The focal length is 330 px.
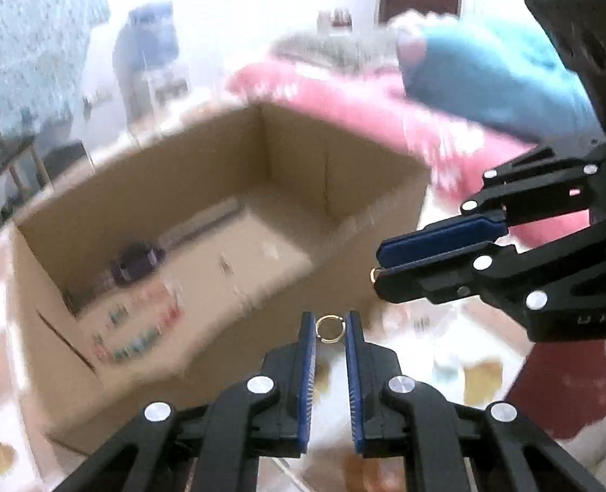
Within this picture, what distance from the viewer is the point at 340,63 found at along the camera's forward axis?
0.633 meters

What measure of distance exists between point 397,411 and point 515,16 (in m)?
2.751

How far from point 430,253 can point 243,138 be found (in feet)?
0.919

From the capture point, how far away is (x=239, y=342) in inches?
6.29

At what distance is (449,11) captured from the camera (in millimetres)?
1939

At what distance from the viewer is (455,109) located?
1.618 ft

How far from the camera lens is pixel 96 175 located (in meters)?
0.260

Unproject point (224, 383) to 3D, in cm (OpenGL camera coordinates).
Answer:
(-4.5, -7.7, -17.2)

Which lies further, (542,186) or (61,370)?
(61,370)

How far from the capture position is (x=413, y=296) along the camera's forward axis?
127mm

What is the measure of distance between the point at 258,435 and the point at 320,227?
28.6cm

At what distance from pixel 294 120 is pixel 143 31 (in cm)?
151.7

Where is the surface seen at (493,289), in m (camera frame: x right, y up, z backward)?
(0.064, -0.015, -0.099)

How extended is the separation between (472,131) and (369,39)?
1.498 feet

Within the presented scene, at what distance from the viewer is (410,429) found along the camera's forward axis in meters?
0.063

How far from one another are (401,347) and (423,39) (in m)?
0.511

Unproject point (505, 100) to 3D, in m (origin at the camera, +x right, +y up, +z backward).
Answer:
(0.319, 0.236, -0.422)

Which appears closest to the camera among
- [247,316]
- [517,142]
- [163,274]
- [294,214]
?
[247,316]

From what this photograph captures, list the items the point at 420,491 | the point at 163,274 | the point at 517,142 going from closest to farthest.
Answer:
the point at 420,491, the point at 163,274, the point at 517,142

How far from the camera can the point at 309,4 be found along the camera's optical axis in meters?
1.916

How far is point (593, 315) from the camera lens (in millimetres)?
65

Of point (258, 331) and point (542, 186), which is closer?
point (542, 186)
